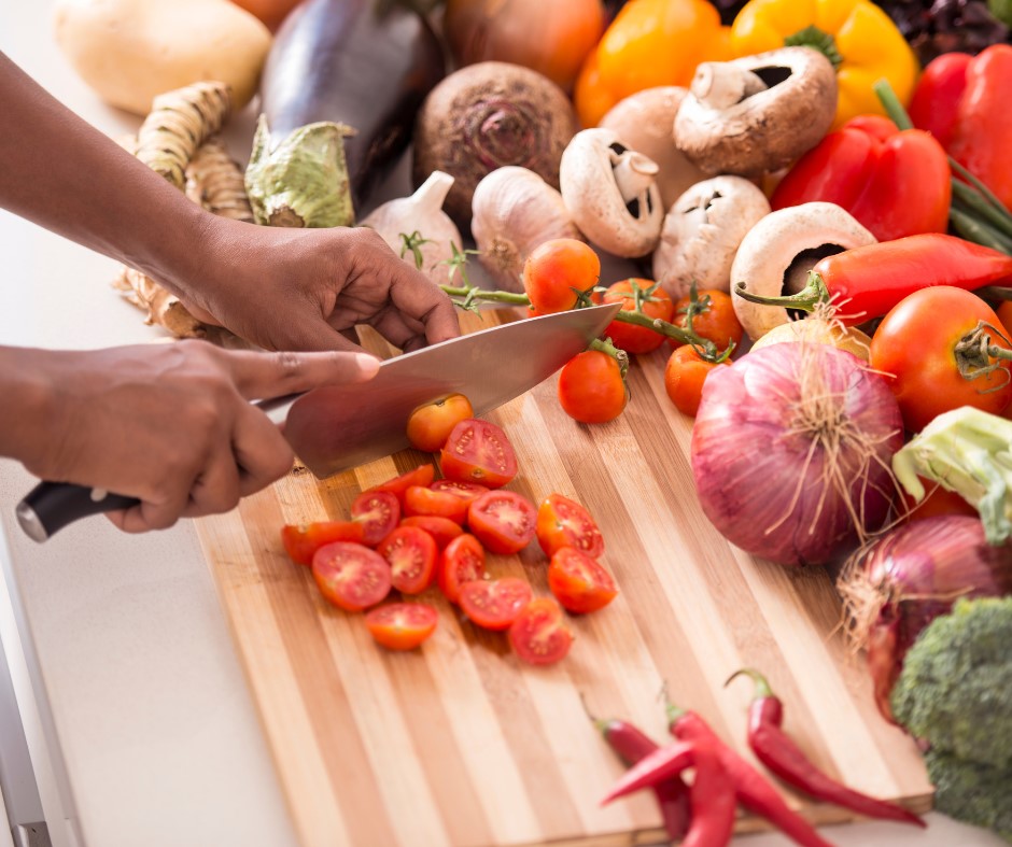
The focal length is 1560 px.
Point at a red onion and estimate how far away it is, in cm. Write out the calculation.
Pixel: (795, 451)
Edge pixels: (782, 563), (810, 343)
Apparent size = sqrt((810 - 782)^2 + (563 - 343)^2) = 222 px
Actual size ≈ 9.6 cm
Depth = focal length * actual size / apparent size = 1560 * 9.6 / 222 = 67.5 cm
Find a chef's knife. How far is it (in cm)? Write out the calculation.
Pixel: (378, 403)
Edge pixels: (20, 523), (619, 308)
Apparent size = sqrt((619 - 20)^2 + (523 - 308)^2) = 636 px
Actual size ≈ 29.1 cm
Depth = focal length * actual size / apparent size = 1560 * 29.1 / 636 = 71.4 cm
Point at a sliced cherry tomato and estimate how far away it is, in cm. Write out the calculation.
Pixel: (317, 537)
Edge pixels: (283, 544), (361, 527)
Apparent size = sqrt((361 - 283)^2 + (544 - 527)^2) = 80 px
Actual size ≈ 3.4 cm
Depth = focal length * actual size / apparent size = 1560 * 3.4 / 80 = 66.3 cm
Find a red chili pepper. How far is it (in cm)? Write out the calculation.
Pixel: (799, 763)
Edge pixels: (730, 679), (922, 826)
Apparent size = sqrt((922 - 730)^2 + (826 - 679)^2) = 242 px
Actual size ≈ 9.8 cm
Depth = focal length * actual size / apparent size = 1560 * 9.8 / 242 = 63.2 cm
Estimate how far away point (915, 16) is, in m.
0.961
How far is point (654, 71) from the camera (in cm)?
90.8
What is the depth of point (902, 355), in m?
0.699
